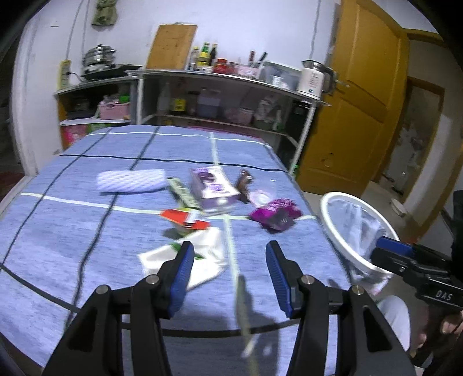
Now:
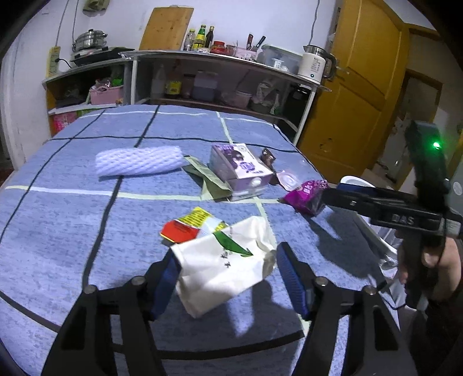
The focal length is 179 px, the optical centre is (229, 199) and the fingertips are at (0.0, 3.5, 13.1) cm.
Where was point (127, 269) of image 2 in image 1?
[113, 263]
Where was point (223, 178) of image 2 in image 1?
[197, 197]
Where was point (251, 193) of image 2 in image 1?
[220, 210]
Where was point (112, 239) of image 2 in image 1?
[104, 240]
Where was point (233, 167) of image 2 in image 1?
[201, 189]
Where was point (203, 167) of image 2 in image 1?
[181, 187]
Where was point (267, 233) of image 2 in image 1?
[218, 243]
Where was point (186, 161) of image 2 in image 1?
[168, 182]
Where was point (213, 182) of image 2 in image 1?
[186, 201]
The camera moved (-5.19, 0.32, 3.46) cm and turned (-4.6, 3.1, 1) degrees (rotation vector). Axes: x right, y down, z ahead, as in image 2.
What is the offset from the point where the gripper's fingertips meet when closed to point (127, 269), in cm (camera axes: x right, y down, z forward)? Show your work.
In image 1: (113, 263)
Lens distortion: too large to triangulate
Depth ≈ 11.6 cm
Right of the camera ≈ -8.0 cm
Down from the camera ≈ 5.6 cm
From the fingertips = (right, down, depth) - fingertips = (-8.0, 5.6, 11.6) - (0.0, 3.5, 13.1) = (-8.0, 2.1, -1.5) cm
Between the fingers? no
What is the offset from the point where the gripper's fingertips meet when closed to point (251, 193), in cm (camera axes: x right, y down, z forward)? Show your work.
In image 1: (220, 210)
Lens distortion: small
Without the rotation = (220, 210) rotated by (4.6, -3.1, -1) degrees = (210, 196)
Shift in x = 210 - 251 = -41 px
Pixels from centre = 210 - 229 = -19 px
Depth = (focal length · move right - pixels from centre · move ahead) / shift = (179 · (-5.19) - (-19) · 3.46) / (-41) = (-929.01 - (-65.74)) / (-41) = -863.27 / (-41) = 21.1 cm
Right of the camera = (x - centre x) · depth / focal length = (251 - 229) · 21.1 / 179 = 2.6 cm
Down from the camera = (y - centre y) · depth / focal length = (193 - 199) · 21.1 / 179 = -0.7 cm
From the fingertips = (right, down, depth) - fingertips = (2.6, -0.7, 21.1) - (0.0, 3.5, 13.1) = (2.6, -4.2, 8.0) cm
Between the fingers? no
